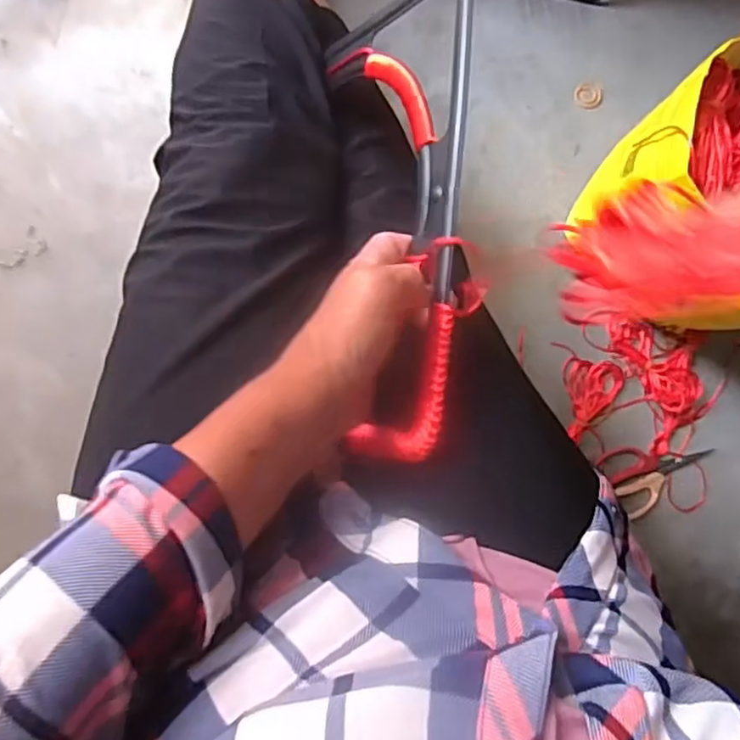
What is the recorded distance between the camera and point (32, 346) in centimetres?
74.3

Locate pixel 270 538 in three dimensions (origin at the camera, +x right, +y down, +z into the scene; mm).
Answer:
(-52, 91, 379)

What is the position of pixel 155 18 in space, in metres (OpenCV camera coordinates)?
(-0.247, -0.413, 0.756)

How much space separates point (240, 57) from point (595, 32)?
48.9 cm

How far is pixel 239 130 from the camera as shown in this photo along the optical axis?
45.6 cm

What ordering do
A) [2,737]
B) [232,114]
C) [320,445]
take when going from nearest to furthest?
[2,737] → [320,445] → [232,114]

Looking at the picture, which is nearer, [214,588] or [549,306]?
[214,588]

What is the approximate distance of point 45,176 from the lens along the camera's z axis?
0.745 metres

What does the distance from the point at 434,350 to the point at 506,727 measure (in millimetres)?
190

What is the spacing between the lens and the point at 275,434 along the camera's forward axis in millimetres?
329

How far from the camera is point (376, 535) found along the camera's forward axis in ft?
1.231

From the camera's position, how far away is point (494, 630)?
1.039 feet

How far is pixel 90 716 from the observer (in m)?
0.292

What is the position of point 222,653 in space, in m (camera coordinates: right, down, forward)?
(-0.067, 0.133, 0.334)

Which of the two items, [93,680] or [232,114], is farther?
[232,114]

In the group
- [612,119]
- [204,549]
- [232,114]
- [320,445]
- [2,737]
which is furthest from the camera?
[612,119]

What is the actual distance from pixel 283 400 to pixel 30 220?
55.6cm

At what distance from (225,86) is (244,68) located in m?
0.025

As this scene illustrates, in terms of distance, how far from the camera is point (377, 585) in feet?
1.119

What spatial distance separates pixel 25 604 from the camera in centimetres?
28.6

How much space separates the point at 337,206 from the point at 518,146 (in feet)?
1.183

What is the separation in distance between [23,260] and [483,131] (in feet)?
1.772

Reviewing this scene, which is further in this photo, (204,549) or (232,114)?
(232,114)
